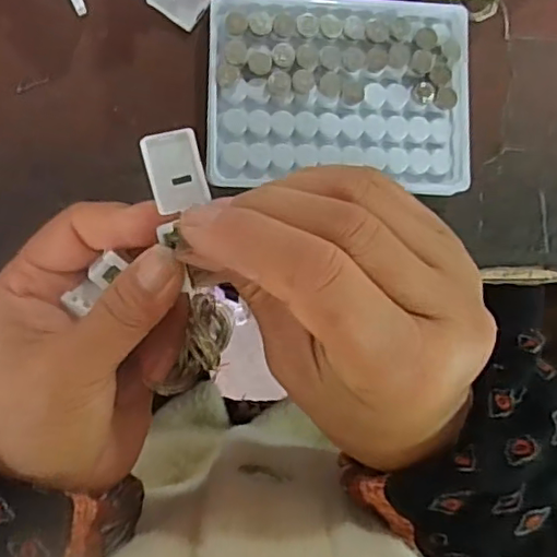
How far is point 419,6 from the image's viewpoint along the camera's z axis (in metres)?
0.320

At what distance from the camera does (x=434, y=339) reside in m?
0.182

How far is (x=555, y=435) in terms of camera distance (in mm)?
240

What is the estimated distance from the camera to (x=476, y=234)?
345mm

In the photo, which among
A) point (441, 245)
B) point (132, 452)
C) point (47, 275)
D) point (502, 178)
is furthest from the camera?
point (502, 178)

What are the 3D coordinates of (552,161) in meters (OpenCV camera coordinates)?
(0.148, -0.064, 0.353)

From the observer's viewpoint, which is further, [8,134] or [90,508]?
[8,134]

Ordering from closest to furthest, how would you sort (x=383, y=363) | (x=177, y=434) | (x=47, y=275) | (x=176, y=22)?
(x=383, y=363) → (x=47, y=275) → (x=176, y=22) → (x=177, y=434)

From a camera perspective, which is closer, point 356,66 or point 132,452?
point 132,452

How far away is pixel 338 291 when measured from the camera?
171mm

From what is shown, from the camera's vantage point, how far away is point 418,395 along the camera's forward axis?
185mm

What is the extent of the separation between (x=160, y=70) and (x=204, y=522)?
0.206 m

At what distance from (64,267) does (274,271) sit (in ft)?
0.322

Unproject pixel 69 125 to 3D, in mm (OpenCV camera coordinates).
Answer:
(-101, -74, 297)

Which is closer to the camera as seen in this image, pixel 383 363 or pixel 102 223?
pixel 383 363

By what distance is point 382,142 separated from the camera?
12.53 inches

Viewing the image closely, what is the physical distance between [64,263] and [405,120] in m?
0.183

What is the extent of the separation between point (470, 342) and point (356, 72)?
0.576 feet

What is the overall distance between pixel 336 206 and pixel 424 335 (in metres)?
0.043

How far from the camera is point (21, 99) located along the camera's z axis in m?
0.292

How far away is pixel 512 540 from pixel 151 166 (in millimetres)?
182

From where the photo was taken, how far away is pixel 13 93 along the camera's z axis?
0.955 ft

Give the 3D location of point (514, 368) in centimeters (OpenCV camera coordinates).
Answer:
(8.7, 3.2, 24.6)
